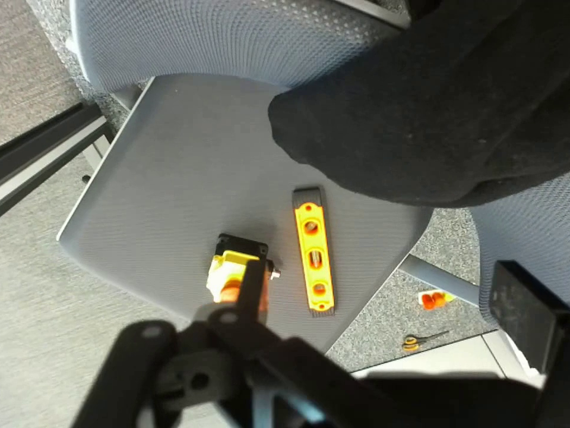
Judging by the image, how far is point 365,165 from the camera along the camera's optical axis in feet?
0.688

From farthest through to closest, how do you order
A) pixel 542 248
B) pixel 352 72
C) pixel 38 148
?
pixel 38 148, pixel 542 248, pixel 352 72

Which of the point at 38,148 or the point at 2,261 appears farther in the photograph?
the point at 2,261

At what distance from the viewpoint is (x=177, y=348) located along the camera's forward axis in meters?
0.110

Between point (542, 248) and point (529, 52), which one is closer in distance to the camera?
point (529, 52)

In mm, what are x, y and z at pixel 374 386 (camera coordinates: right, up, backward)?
(18, -35, -89)

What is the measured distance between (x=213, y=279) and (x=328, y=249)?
0.599 ft

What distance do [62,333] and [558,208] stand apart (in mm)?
1877

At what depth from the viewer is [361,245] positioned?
27.13 inches

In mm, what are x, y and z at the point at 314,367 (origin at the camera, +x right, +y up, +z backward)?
(6, -31, -88)

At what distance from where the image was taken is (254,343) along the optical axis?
0.104 m

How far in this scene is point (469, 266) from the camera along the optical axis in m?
1.617

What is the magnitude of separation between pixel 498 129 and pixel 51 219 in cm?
161.2

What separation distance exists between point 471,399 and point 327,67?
15.7 cm

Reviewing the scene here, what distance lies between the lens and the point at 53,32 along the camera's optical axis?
1.250 metres

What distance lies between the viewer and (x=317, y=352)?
93 mm

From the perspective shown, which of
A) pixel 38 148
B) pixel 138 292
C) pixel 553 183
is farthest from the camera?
pixel 38 148

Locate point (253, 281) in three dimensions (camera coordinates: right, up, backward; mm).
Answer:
(-10, -21, -139)

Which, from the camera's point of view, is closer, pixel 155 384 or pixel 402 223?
pixel 155 384

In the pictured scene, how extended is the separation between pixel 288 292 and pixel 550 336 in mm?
619

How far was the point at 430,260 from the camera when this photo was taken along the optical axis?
63.30 inches

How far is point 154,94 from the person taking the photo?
578mm

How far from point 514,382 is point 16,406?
7.691ft
